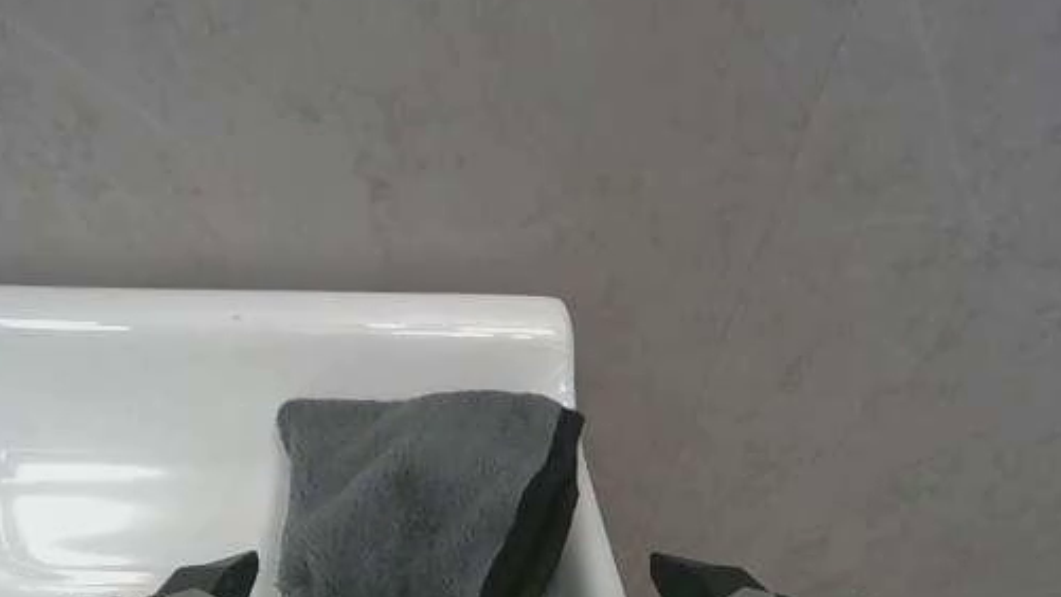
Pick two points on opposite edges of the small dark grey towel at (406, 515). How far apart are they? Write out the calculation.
True size: about 8.3 cm
Edge pixels: (288, 514), (569, 517)
Apparent size = sqrt((569 - 288)^2 + (517 - 514)^2) = 281 px
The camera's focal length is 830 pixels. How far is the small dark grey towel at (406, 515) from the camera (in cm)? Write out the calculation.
Depth = focal length * true size / apparent size = 830 * 8.3 / 281 = 24.5 cm
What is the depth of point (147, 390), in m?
0.29
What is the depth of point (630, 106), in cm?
27.6
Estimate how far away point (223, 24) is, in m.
0.24
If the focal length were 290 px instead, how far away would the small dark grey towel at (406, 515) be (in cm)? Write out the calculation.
Depth = focal length * true size / apparent size = 290 * 8.3 / 281 = 8.6 cm
